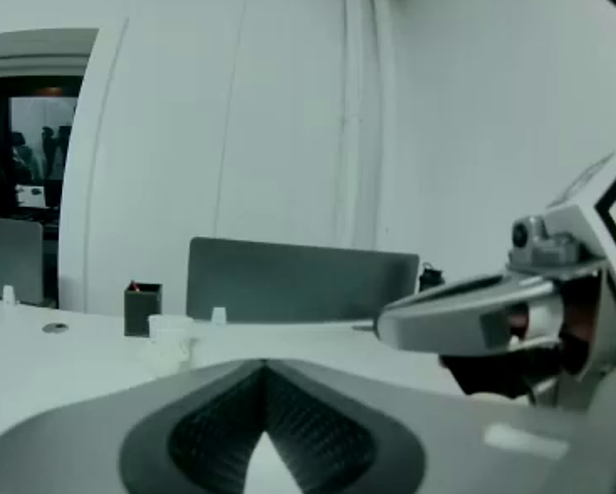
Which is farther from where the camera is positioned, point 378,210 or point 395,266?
point 378,210

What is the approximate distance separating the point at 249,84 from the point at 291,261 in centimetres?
69.8

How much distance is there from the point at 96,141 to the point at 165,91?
0.303 meters

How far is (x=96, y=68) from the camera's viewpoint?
0.556 metres

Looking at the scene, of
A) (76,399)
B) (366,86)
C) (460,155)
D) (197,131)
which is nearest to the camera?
(76,399)

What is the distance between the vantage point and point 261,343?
1.969 ft

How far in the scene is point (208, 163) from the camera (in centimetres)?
81.3

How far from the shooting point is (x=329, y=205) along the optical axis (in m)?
1.058

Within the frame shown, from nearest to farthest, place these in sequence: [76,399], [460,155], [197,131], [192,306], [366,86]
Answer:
[76,399]
[192,306]
[197,131]
[460,155]
[366,86]

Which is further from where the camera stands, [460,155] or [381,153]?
[381,153]

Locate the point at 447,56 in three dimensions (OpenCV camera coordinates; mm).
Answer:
(638, -793, 895)

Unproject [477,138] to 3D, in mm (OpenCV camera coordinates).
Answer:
(644, -385, 844)

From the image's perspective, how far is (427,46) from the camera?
0.964 meters

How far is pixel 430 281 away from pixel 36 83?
1.803 m

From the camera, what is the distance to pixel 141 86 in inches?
26.06

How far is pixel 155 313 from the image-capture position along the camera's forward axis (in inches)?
19.98

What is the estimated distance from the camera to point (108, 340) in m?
0.439

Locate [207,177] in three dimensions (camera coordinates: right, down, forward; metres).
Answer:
(-0.347, -0.247, 0.816)

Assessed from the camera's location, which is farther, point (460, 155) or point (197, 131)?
point (460, 155)

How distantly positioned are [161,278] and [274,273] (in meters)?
0.418

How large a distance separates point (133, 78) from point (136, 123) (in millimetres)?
181

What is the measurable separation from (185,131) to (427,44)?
1.151 m

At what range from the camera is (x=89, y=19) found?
49.9cm
